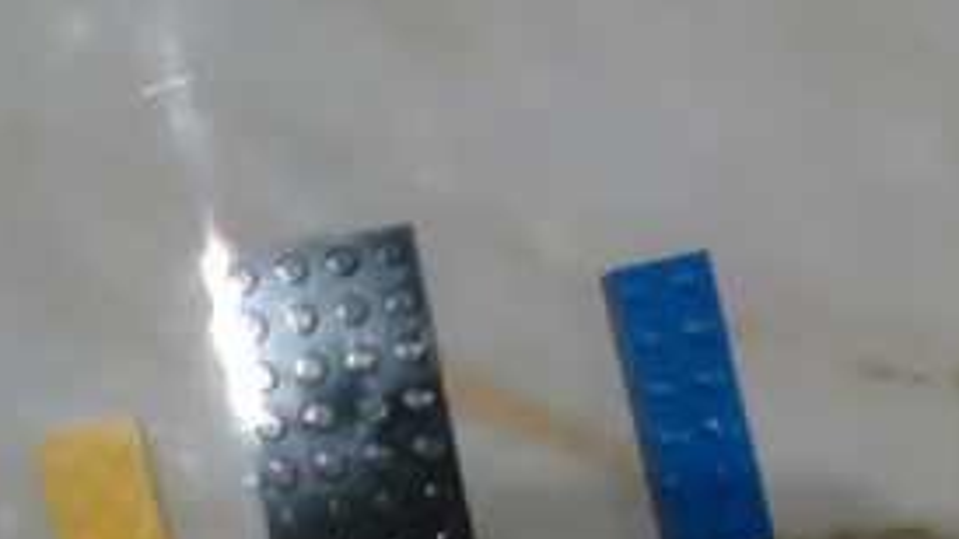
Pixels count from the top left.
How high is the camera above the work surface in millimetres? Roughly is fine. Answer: The camera is at 251 mm.
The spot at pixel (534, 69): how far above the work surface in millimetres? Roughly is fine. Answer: It's 0 mm up.
